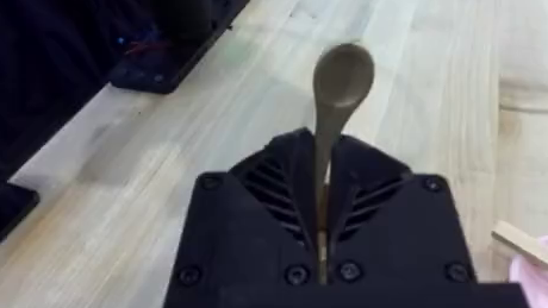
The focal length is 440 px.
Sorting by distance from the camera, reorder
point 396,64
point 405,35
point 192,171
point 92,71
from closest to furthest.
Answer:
point 192,171 < point 396,64 < point 405,35 < point 92,71

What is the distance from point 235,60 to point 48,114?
3.122ft

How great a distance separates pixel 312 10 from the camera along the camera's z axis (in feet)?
1.685

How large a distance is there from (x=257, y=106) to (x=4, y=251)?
21.2 centimetres

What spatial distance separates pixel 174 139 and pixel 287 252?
259 millimetres

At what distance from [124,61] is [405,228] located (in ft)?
1.249

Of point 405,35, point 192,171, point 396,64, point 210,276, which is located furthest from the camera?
point 405,35

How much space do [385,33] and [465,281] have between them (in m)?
0.380

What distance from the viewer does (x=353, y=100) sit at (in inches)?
7.22

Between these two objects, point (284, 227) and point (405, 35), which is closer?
point (284, 227)

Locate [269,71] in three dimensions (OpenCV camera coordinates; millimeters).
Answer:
(-4, -82, 430)

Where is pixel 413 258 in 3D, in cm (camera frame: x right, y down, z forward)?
(4.2, 3.2, 13.0)

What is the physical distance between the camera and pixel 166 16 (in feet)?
1.407

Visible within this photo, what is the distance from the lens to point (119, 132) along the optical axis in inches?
15.40

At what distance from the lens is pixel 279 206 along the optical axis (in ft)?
0.543

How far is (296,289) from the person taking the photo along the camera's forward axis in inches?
4.48

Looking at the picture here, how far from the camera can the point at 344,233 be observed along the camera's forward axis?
0.479ft

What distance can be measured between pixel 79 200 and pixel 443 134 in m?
0.282

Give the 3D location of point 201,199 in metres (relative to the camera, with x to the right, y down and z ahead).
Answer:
(-0.025, 0.016, 0.159)

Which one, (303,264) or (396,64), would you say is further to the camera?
(396,64)

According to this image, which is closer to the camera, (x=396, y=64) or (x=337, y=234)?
(x=337, y=234)

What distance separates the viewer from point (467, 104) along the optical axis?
36.0 centimetres

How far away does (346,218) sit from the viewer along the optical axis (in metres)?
0.154
